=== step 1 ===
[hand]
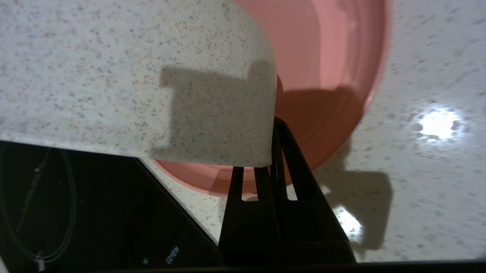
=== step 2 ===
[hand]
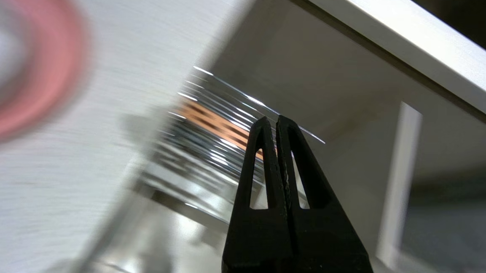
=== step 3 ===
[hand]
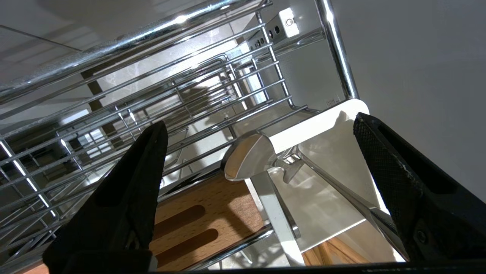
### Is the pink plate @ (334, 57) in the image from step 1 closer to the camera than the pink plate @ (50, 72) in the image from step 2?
yes

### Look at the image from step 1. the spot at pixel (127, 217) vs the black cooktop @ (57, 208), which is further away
black cooktop @ (57, 208)

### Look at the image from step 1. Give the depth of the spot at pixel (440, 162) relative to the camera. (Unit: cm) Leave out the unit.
13.9

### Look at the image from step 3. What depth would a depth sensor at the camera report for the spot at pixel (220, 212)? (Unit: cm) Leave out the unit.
15.8

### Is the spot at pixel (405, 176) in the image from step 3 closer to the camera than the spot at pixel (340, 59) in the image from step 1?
yes

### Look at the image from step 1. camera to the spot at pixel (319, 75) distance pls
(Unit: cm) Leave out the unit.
16.6

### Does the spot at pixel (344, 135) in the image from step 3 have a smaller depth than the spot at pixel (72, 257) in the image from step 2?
yes

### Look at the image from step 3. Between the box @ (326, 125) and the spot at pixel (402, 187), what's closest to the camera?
spot at pixel (402, 187)

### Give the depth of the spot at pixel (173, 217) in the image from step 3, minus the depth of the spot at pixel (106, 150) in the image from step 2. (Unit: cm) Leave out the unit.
-11.8

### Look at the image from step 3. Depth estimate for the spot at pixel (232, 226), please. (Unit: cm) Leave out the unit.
15.9

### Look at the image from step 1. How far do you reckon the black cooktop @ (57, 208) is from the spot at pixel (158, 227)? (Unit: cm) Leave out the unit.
15.5

